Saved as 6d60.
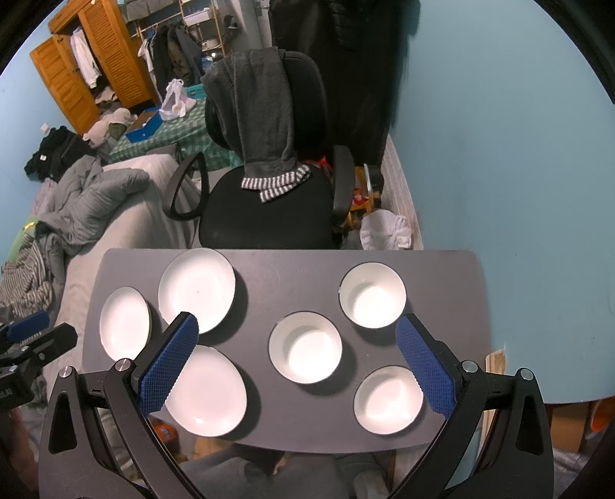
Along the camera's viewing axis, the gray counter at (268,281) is 42.0 cm out.
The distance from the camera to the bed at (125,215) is 82.6 cm.
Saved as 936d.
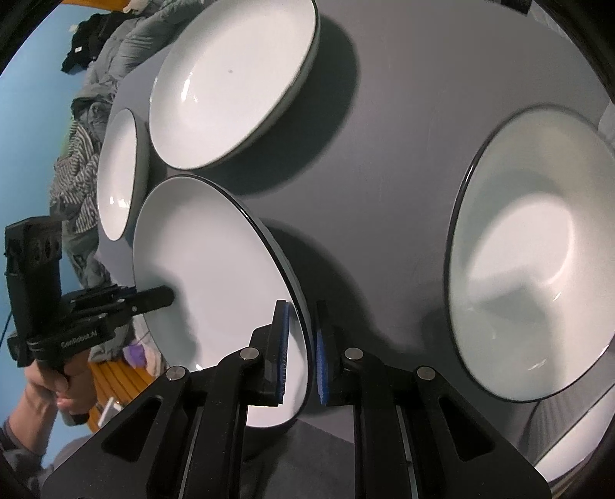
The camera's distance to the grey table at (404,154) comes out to 10.9 cm.
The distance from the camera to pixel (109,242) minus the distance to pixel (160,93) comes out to 16.1 cm.
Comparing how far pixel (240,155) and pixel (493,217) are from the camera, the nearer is pixel (493,217).
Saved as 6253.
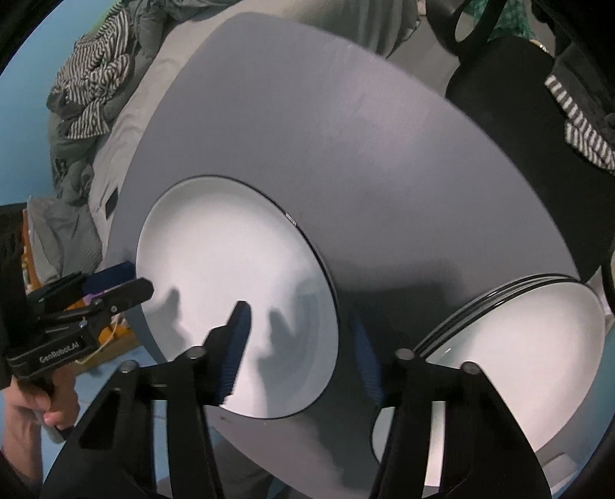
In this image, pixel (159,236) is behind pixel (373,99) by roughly 4.7 cm.
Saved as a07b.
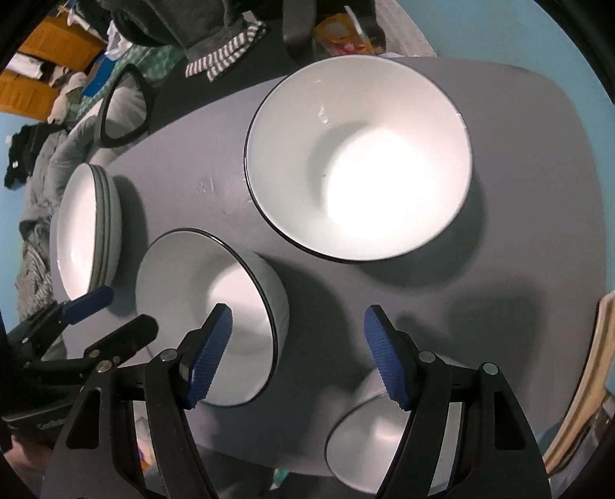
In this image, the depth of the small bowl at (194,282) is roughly 16.3 cm.
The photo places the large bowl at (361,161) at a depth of 13.9 cm.
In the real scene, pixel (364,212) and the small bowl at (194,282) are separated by 13.0 cm, point to point.
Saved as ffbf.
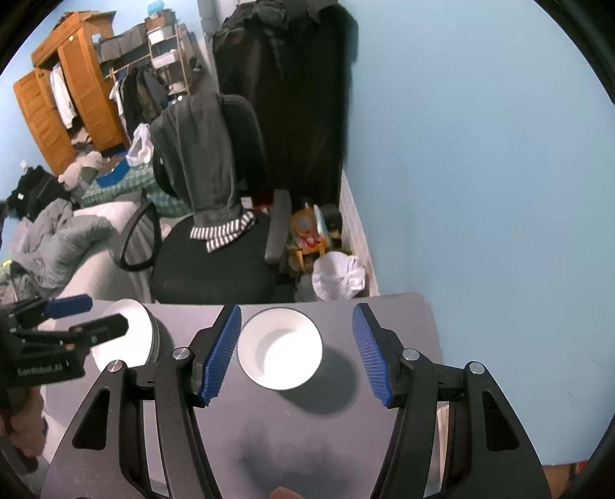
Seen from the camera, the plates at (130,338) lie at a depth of 34.3 cm.
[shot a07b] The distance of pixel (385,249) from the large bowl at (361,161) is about 6.9 cm.
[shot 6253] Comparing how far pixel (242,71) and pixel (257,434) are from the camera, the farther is pixel (257,434).
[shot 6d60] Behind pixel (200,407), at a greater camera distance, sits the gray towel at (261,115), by 35.7 cm.
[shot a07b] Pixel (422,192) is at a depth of 11.5 cm.
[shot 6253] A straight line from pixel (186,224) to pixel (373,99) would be 14.8 cm long.
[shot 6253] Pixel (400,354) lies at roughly 7.8 cm from the camera.
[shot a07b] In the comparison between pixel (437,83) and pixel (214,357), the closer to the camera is pixel (214,357).
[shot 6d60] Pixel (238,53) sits 52.3 cm from the camera.
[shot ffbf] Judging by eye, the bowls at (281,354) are 33.9 cm from the camera.
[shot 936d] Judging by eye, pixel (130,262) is 26.9 cm from the camera.
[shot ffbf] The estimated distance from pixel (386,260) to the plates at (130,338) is 63.4 cm.
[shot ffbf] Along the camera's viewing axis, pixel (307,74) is 65.8 cm out.
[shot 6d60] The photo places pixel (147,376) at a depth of 5.8 cm.
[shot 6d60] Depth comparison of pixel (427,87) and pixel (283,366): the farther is pixel (427,87).
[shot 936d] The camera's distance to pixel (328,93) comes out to 11.9 cm.
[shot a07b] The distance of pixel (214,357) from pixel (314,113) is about 13.6 cm.
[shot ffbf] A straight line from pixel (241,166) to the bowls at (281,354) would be 57.7 cm long.
